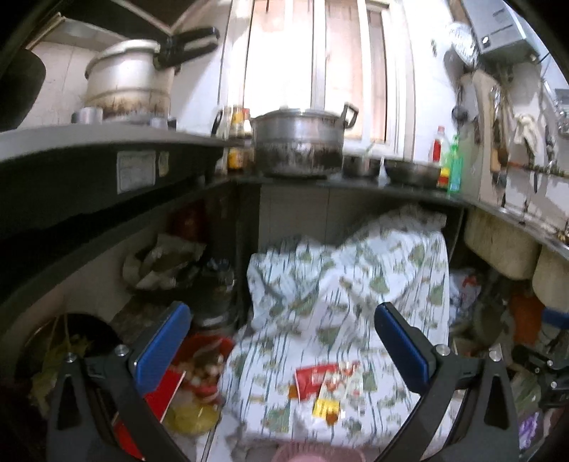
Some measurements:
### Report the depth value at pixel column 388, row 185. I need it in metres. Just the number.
0.618

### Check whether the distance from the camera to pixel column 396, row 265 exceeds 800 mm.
No.

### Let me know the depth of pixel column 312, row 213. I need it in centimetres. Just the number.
93.5

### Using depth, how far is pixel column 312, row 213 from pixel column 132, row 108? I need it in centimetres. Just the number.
78.1

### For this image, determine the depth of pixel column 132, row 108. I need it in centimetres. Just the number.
30.5

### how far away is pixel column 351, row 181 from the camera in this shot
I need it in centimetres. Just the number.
60.4

